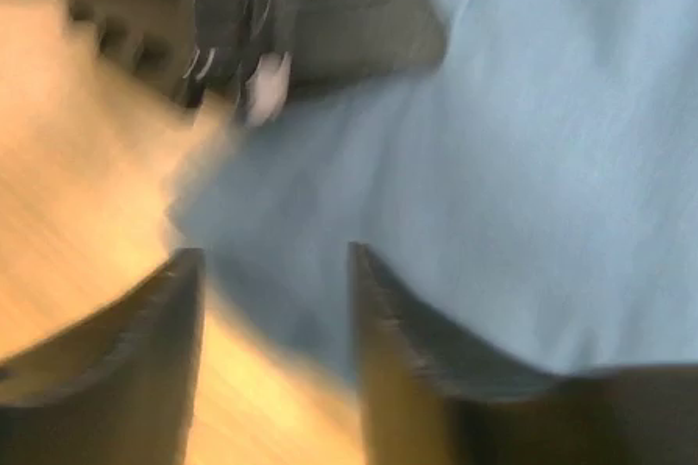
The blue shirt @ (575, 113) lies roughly 10.7 cm from the fingertips.
